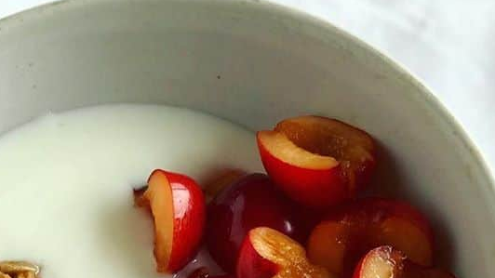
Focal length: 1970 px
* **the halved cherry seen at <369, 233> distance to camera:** 425 millimetres
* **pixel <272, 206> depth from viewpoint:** 431 millimetres
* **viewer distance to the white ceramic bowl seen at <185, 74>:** 456 millimetres
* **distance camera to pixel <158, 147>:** 455 millimetres
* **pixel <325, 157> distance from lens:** 434 millimetres
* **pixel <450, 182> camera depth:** 420 millimetres
